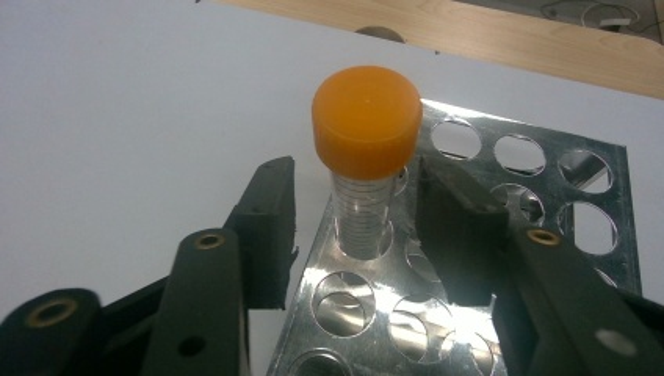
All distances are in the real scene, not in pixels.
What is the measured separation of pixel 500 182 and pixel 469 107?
12.8 centimetres

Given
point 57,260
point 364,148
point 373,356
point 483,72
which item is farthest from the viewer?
point 483,72

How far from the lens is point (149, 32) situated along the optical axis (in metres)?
0.27

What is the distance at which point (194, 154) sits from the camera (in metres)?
0.21

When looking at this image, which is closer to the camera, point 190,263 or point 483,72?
point 190,263

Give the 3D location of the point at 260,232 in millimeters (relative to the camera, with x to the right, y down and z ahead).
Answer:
(-16, 10, 77)

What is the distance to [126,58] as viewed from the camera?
0.25 meters

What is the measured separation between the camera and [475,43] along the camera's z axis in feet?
0.97

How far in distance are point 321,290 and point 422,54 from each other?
0.21m

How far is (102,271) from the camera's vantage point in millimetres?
176

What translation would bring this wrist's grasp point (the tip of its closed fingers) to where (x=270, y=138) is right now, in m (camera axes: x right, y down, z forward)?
(-0.048, -0.038, 0.106)

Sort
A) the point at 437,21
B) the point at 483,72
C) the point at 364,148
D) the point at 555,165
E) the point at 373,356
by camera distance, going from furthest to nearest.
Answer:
the point at 437,21, the point at 483,72, the point at 555,165, the point at 373,356, the point at 364,148

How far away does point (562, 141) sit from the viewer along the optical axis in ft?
0.43

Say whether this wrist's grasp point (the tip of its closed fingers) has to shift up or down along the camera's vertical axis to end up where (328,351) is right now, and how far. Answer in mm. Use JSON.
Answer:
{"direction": "down", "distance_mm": 40}

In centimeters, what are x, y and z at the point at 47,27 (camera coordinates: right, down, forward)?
(-22.2, -12.6, 26.5)

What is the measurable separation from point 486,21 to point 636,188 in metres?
0.19

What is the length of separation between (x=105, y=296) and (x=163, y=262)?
0.03m

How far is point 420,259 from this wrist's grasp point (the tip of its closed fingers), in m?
0.03

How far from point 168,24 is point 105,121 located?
0.10 metres

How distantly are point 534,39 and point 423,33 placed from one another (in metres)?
0.10

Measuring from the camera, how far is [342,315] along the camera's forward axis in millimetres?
101

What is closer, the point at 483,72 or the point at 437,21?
the point at 483,72

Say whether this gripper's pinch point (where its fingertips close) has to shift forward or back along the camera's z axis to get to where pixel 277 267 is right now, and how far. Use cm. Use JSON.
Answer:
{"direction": "back", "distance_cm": 3.6}

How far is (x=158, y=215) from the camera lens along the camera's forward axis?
0.19m

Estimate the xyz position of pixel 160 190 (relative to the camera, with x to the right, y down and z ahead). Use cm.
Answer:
(-10.0, 0.2, 19.9)

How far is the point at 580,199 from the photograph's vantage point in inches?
4.65

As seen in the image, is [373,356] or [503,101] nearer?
[373,356]
